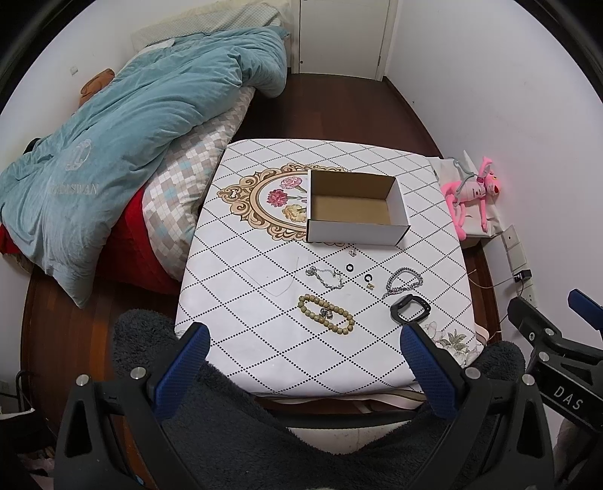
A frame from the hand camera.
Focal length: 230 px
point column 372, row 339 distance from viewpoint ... 35.0 cm
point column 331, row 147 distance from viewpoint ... 55.3 cm
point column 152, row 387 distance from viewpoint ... 5.7 cm
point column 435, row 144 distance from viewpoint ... 118.0 cm
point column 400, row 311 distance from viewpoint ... 37.0 cm
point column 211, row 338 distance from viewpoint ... 34.3 cm
